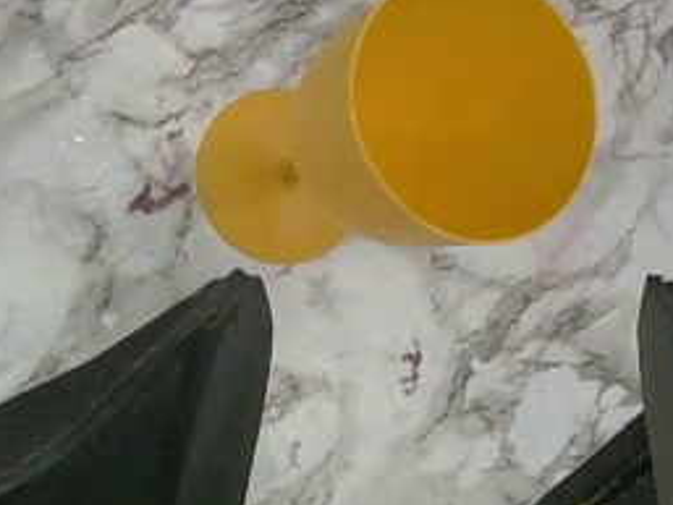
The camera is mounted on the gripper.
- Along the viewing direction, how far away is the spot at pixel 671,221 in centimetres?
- about 53.0 centimeters
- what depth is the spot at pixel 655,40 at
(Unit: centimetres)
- about 53.2 centimeters
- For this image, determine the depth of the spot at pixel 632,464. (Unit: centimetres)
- about 51.5 centimeters
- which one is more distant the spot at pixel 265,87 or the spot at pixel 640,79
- the spot at pixel 640,79
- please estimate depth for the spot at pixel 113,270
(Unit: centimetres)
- about 41.6 centimeters
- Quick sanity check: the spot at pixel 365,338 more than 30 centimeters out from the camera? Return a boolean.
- true
